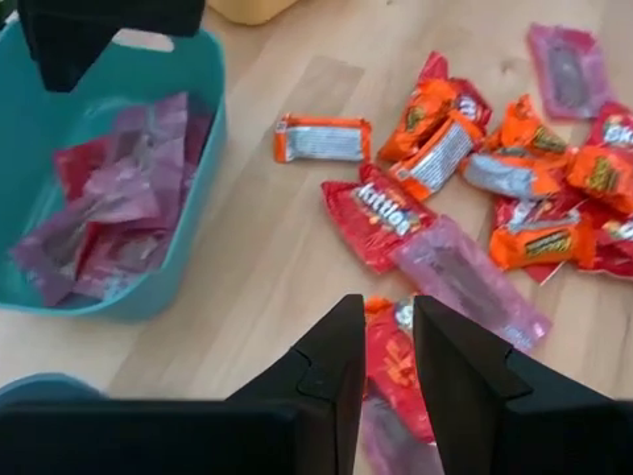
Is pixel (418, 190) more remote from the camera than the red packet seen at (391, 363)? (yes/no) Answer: yes
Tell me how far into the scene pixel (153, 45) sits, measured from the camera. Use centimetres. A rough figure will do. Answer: Along the camera's viewing axis, pixel (153, 45) is 32 cm out.
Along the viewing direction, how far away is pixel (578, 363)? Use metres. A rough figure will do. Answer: Relative to the camera, pixel (578, 363) sits at a depth of 0.27 m.
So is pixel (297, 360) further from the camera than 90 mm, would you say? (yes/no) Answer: no
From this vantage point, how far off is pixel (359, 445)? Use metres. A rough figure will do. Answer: The camera is separated from pixel (359, 445) by 0.26 m.
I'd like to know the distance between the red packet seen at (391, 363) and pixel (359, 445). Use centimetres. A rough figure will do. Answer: The distance from the red packet seen at (391, 363) to pixel (359, 445) is 5 cm.
